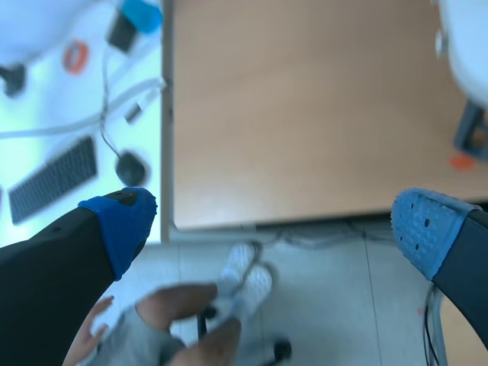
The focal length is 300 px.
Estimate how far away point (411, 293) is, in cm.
100.2
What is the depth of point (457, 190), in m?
0.381
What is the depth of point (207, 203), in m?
0.547
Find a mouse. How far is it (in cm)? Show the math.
Location: (130, 168)
Opposite edges: (120, 180), (140, 160)
Size in pixels = sqrt((140 - 120)^2 + (180 - 160)^2) = 28 px
True size ≈ 5.8 cm
Distance from the camera = focal length * true size / size in pixels = 300 * 5.8 / 28 = 62.1 cm
